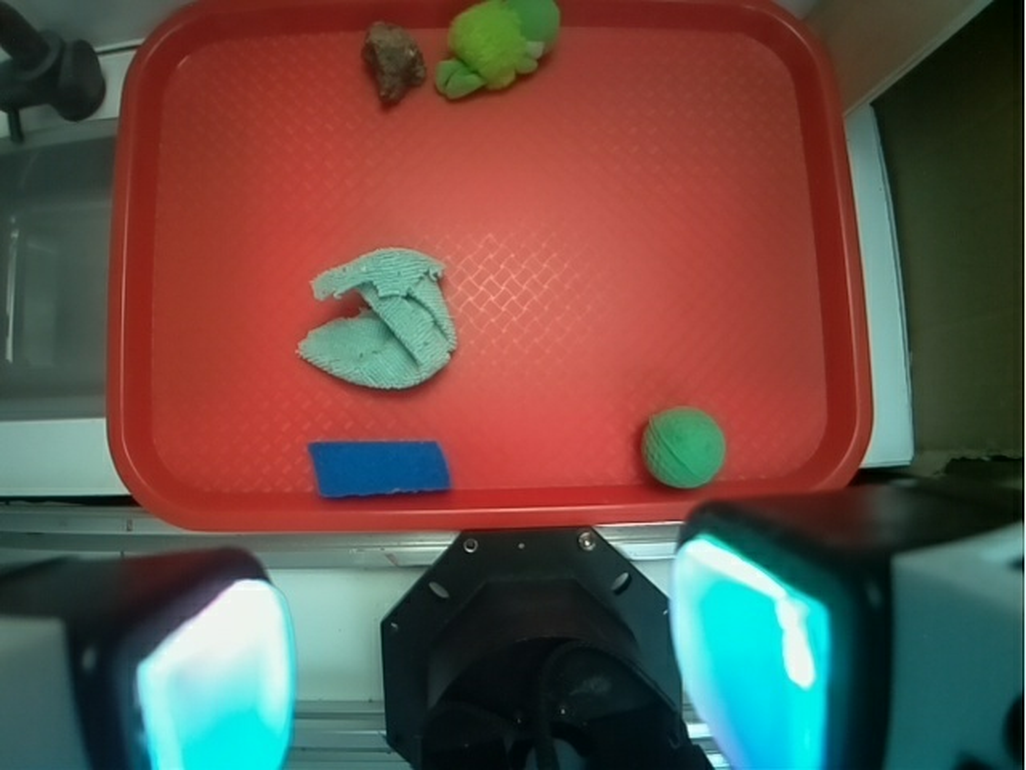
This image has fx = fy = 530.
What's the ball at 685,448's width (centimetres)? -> 4.6 cm.
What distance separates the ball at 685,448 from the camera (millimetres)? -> 291 mm.
